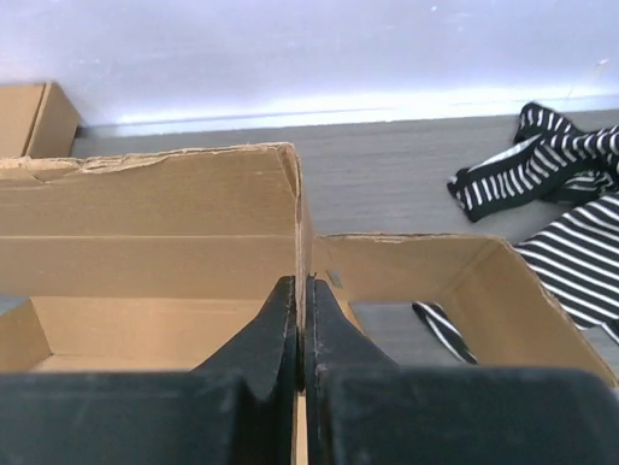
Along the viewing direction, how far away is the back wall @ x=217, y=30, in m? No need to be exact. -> The camera is 0.43 meters from the back wall @ x=217, y=30.
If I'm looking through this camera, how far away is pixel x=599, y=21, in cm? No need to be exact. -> The camera is 41 centimeters from pixel x=599, y=21.
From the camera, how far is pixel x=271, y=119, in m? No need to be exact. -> The depth is 0.52 meters.
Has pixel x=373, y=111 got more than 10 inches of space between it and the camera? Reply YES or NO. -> YES
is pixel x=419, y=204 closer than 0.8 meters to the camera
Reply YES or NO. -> YES
